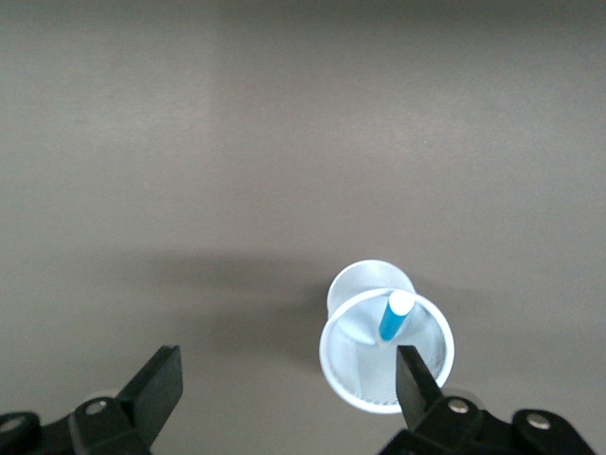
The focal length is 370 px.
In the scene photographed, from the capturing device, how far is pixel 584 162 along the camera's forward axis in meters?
0.311

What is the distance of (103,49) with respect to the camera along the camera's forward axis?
0.337 m

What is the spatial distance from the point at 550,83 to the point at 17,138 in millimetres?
492

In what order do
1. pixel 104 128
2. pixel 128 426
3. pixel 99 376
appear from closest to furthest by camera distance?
pixel 128 426
pixel 104 128
pixel 99 376

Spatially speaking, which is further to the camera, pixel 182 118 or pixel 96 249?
pixel 96 249

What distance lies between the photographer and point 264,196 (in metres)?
0.339

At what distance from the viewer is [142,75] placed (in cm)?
33.6

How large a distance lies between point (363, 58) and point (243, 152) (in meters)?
0.134

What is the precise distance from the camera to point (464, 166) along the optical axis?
12.62 inches

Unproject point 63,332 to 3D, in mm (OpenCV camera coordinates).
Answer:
(-250, 107, 375)

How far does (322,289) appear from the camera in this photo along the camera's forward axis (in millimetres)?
345

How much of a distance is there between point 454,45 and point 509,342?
0.269 meters

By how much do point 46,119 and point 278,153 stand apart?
0.749 ft

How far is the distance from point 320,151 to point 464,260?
0.163m

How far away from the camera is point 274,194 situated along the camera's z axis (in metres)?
0.339

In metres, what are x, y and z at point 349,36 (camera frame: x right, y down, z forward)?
(0.039, -0.167, 0.316)

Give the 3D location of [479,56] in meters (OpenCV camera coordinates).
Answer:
(0.148, -0.147, 0.309)

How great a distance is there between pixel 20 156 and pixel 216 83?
21.0cm

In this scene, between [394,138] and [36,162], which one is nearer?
[394,138]

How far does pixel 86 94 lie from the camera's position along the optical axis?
1.125 ft

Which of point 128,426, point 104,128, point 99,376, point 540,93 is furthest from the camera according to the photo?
point 99,376

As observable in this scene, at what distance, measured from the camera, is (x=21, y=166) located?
1.172ft

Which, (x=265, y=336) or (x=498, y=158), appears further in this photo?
(x=265, y=336)
